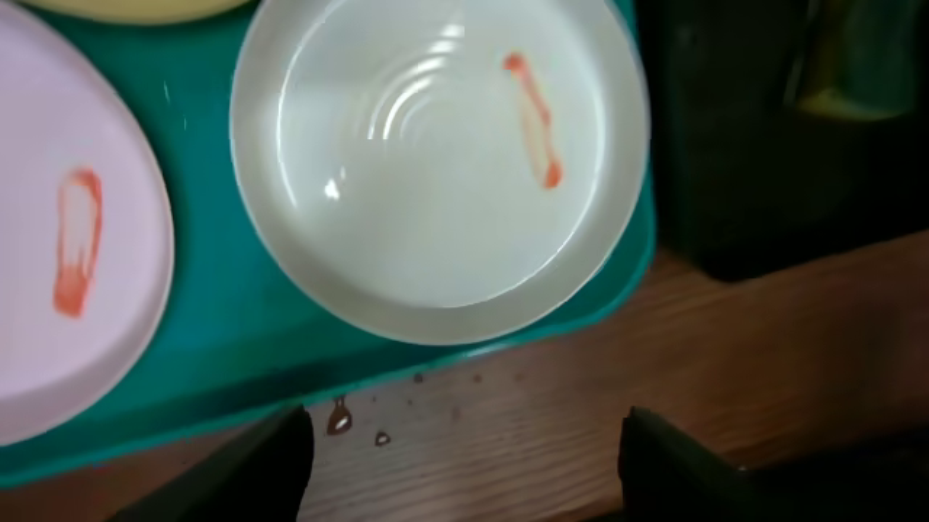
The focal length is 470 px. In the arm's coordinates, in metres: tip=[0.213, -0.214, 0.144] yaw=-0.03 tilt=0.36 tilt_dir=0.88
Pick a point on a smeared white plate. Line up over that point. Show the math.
Smeared white plate: pixel (434, 160)
Where the gripper would land: (399, 281)
Error right in the image ≈ 0.017 m
Error up in the image ≈ 0.060 m
Image right, in the arm's axes = (cos(yaw), sin(yaw)) = (cos(-0.03), sin(-0.03)) = (1.000, -0.030)
Image up, in the arm's axes = (-sin(yaw), cos(yaw)) = (0.030, 1.000)
Move = error right × image right + error up × image up = 0.017 × (1.000, -0.030) + 0.060 × (0.030, 1.000) = (0.019, 0.059) m
Goal = tip + move = (0.213, -0.214) + (0.019, 0.059) = (0.232, -0.155) m
Distance to move = √(0.019² + 0.059²) = 0.062 m
Lined up before moving (within 0.02 m)? 0.062 ≥ 0.02, so no
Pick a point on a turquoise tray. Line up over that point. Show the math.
Turquoise tray: pixel (203, 348)
Where the gripper would land: (399, 281)
Error right in the image ≈ -0.093 m
Error up in the image ≈ -0.030 m
Image right, in the arm's axes = (cos(yaw), sin(yaw)) = (cos(-0.03), sin(-0.03)) = (1.000, -0.030)
Image up, in the arm's axes = (-sin(yaw), cos(yaw)) = (0.030, 1.000)
Move = error right × image right + error up × image up = -0.093 × (1.000, -0.030) + (-0.030) × (0.030, 1.000) = (-0.094, -0.027) m
Goal = tip + move = (0.213, -0.214) + (-0.094, -0.027) = (0.119, -0.241) m
Distance to move = √((-0.094)² + (-0.027)²) = 0.098 m
Lined up before moving (within 0.02 m)? 0.098 ≥ 0.02, so no
